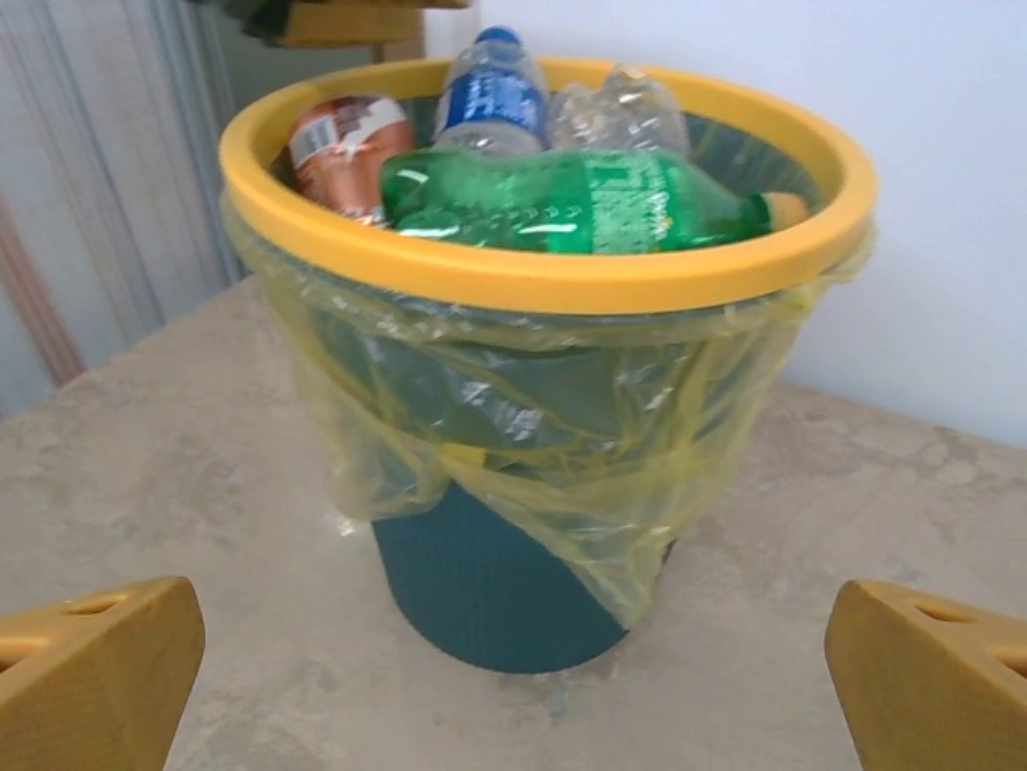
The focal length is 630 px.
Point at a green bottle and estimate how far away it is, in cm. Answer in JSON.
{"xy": [572, 201], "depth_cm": 20.6}
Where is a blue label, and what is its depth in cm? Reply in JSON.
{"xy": [490, 92], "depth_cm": 28.8}
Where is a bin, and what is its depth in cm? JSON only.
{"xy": [533, 416], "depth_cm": 22.2}
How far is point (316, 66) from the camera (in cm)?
66.5
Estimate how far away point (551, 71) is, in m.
0.386
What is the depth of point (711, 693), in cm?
38.7
